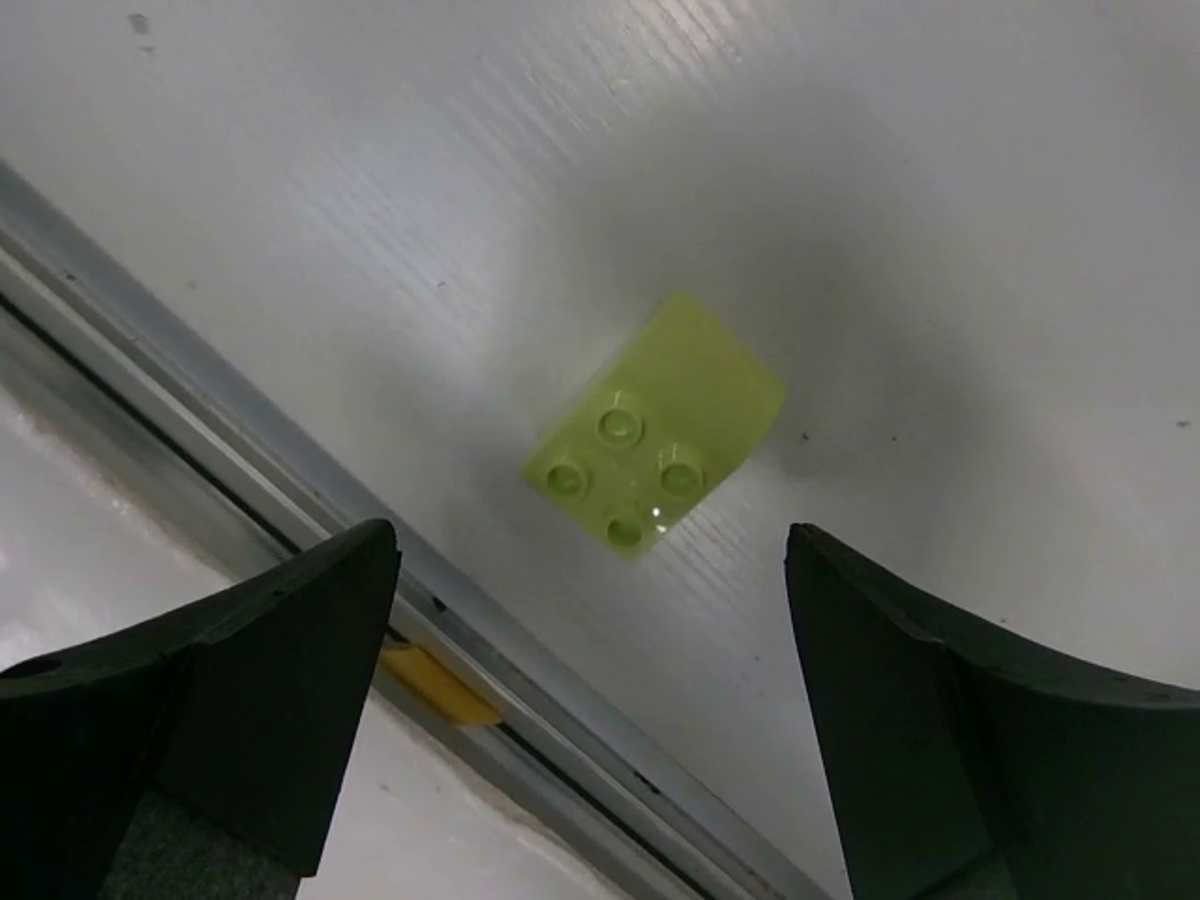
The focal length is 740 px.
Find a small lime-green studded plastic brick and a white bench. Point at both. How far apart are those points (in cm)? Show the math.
Small lime-green studded plastic brick: at (657, 422), depth ~ 14.2 cm
White bench: at (938, 188), depth ~ 13.8 cm
Offset across the image ~ 6.9 cm
Depth offset = 14.2 - 13.8 = 0.4 cm
Distance = sqrt(offset across the image**2 + depth offset**2) = sqrt(6.9**2 + 0.4**2) = 6.9 cm
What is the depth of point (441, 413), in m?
0.168
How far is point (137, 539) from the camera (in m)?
0.184
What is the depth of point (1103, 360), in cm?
14.6
